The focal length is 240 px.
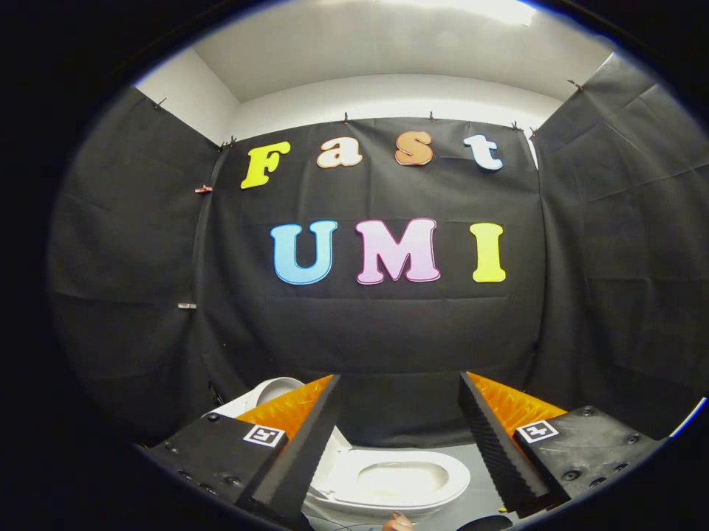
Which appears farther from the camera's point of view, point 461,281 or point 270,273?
point 270,273

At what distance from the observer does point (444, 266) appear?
3.267ft

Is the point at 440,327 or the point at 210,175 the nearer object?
the point at 440,327

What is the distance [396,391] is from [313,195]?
3.749 feet

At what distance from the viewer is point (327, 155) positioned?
4.220ft

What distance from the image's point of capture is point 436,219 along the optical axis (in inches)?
42.01

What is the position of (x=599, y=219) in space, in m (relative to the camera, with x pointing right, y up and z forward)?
(0.999, 0.249, 0.602)

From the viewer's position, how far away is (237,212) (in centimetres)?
124.3

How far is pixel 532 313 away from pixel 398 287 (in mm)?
664

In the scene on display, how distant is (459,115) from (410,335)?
1655 mm

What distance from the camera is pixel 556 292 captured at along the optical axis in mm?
826

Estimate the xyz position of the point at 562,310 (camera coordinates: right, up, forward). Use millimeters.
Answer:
(921, -228, 775)

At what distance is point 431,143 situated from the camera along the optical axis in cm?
121.4

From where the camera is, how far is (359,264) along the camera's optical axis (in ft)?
3.46

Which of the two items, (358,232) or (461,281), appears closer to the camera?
(461,281)

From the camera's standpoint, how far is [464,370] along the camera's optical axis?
87.8 cm

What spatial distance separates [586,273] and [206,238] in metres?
1.93

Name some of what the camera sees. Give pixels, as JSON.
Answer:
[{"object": "toilet", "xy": [395, 479]}, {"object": "grey floor", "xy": [473, 501]}, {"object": "ceiling", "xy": [395, 51]}]
